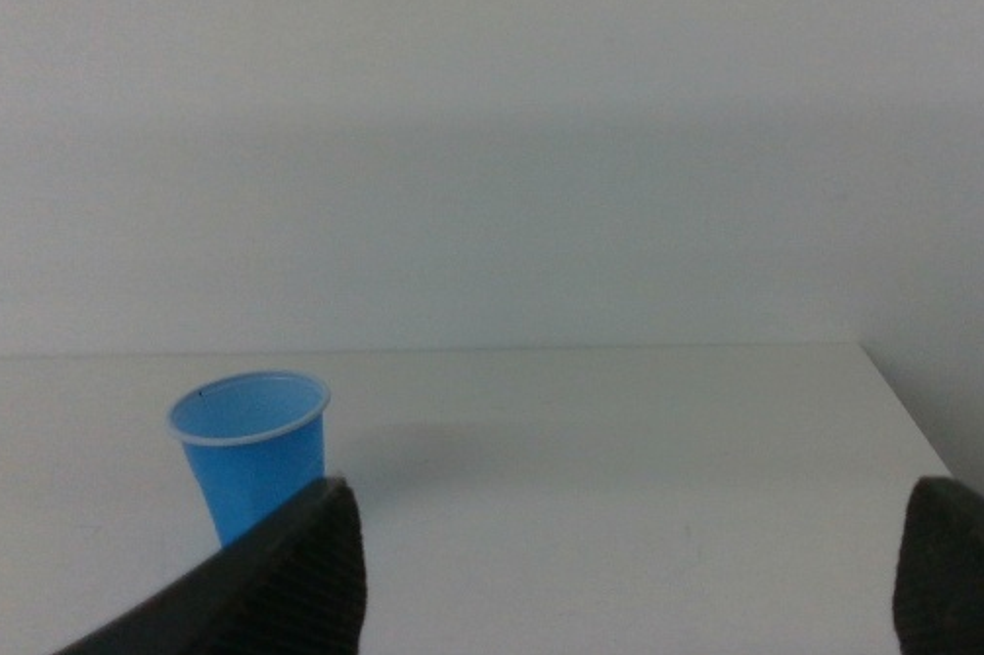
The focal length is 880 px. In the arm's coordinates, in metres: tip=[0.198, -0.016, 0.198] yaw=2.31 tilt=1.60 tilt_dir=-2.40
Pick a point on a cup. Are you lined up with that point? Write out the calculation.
Cup: at (247, 419)
Spot straight below the gripper: below the image
Offset right in the image ≈ -0.180 m
Offset up in the image ≈ 0.301 m
Image right, in the arm's axes = (cos(yaw), sin(yaw)) = (cos(2.31), sin(2.31)) = (-0.674, 0.739)
Image up, in the arm's axes = (-sin(yaw), cos(yaw)) = (-0.739, -0.674)
Move = offset right × image right + offset up × image up = -0.180 × (-0.674, 0.739) + 0.301 × (-0.739, -0.674) = (-0.101, -0.336) m
New position = tip + move = (0.198, -0.016) + (-0.101, -0.336) = (0.097, -0.352) m
Distance to move = √((-0.101)² + (-0.336)²) = 0.351 m
Lined up (within 0.02 m)? 0.351 ≥ 0.02, so no
